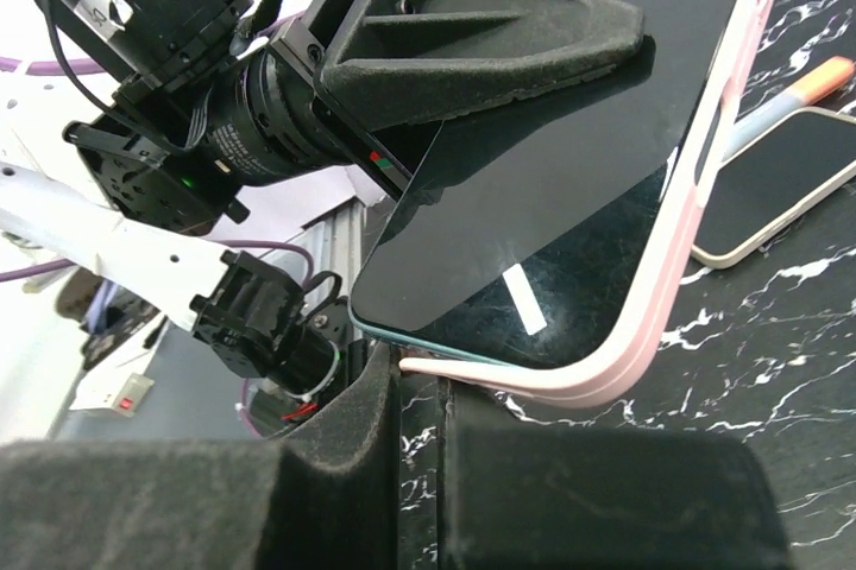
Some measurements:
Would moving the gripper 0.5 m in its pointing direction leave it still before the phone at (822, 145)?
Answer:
nope
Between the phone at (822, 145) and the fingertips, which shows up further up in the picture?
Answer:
the phone at (822, 145)
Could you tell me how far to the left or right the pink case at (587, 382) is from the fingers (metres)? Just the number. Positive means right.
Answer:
0.028
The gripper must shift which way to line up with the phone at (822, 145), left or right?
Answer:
right
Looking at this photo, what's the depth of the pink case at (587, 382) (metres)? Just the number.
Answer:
0.081
